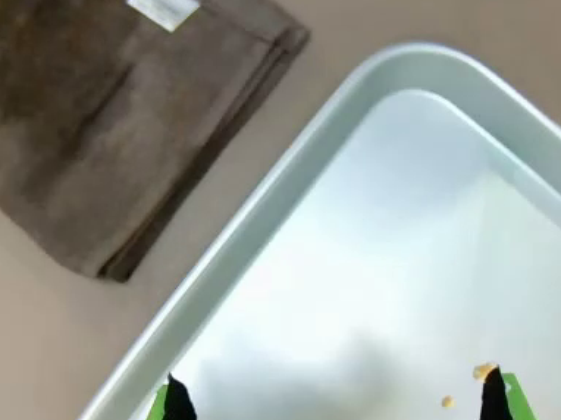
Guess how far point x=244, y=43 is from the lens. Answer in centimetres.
Point x=244, y=43 sits about 25.7 centimetres away.
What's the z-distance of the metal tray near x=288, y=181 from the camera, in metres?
Depth: 0.237 metres.
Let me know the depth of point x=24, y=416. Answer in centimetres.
22.8 centimetres from the camera.
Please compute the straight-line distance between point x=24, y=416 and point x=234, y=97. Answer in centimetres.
Roughly 18.6 centimetres in a straight line.
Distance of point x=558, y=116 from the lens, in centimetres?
I'd say 27.7 centimetres.
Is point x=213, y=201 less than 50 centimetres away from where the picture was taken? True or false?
true
